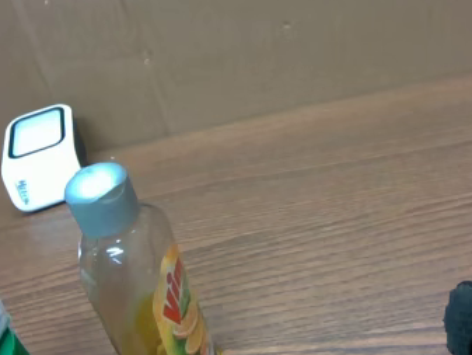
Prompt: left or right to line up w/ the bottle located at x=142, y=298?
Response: Left

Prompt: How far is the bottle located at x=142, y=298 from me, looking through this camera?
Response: Roughly 0.222 metres

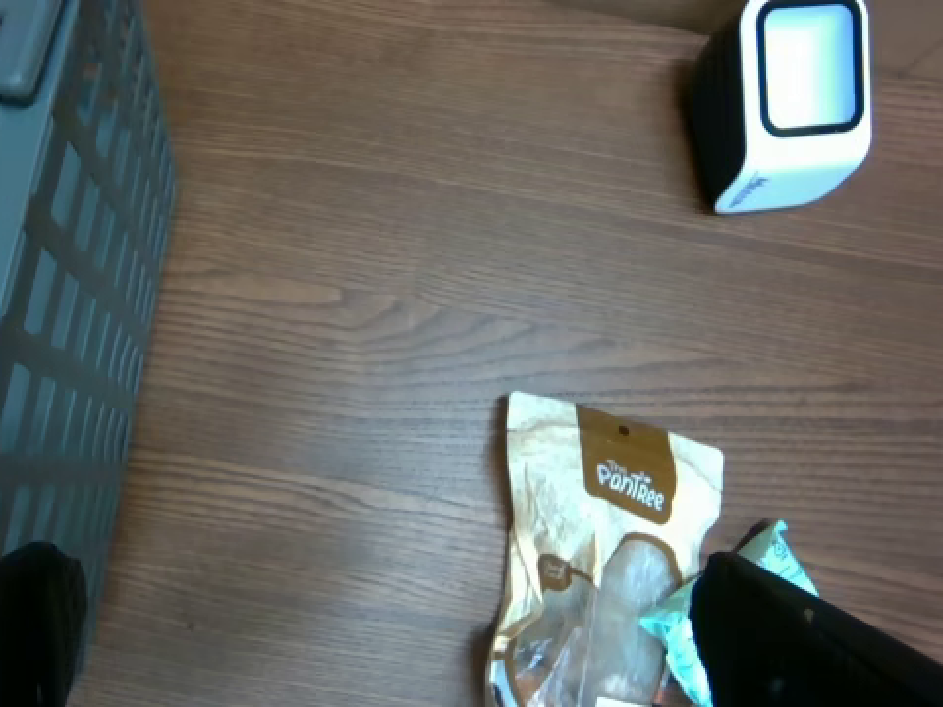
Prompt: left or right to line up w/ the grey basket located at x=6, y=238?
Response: Left

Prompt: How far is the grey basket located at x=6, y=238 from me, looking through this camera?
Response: Roughly 0.145 metres

